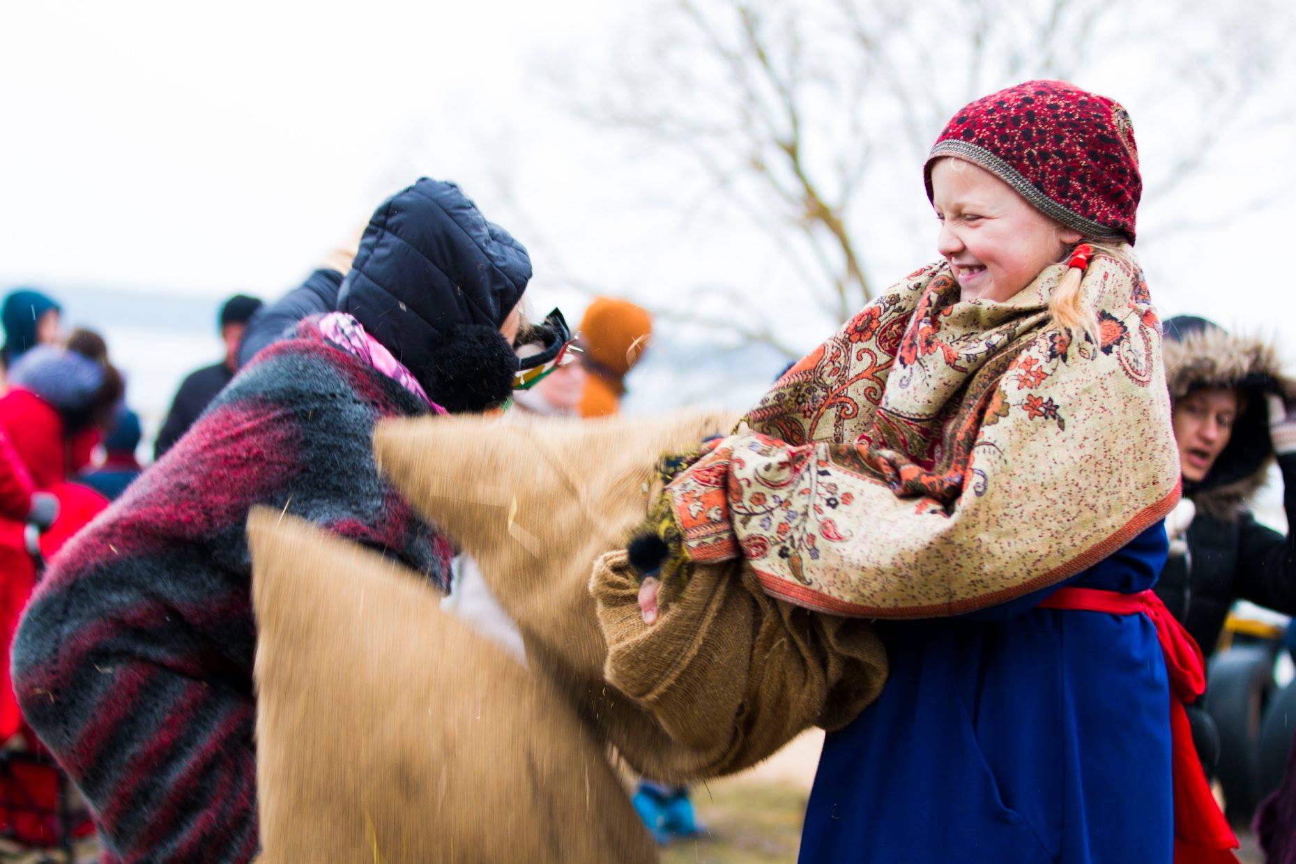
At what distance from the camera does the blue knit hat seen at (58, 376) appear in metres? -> 3.41 m
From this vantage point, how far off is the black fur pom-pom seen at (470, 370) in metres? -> 1.81 m
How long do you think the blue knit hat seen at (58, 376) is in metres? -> 0.20 m
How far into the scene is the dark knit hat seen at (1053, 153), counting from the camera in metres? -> 1.62 m
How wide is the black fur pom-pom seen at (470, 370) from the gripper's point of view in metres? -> 0.11 m
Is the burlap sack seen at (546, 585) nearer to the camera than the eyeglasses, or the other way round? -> The burlap sack
